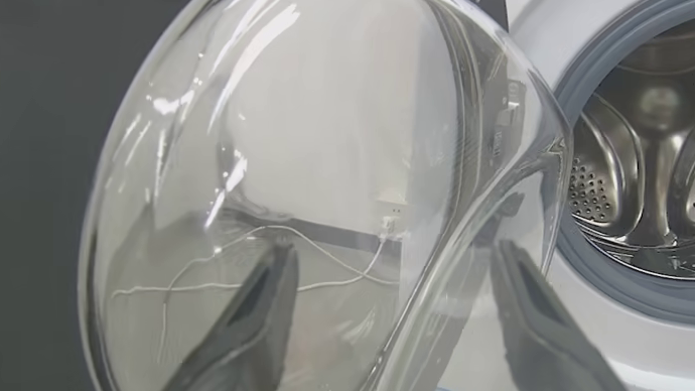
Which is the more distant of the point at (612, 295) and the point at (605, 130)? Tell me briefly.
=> the point at (605, 130)
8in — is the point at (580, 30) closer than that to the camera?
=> No
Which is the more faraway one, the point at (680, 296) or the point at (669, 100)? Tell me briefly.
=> The point at (669, 100) lies farther out.
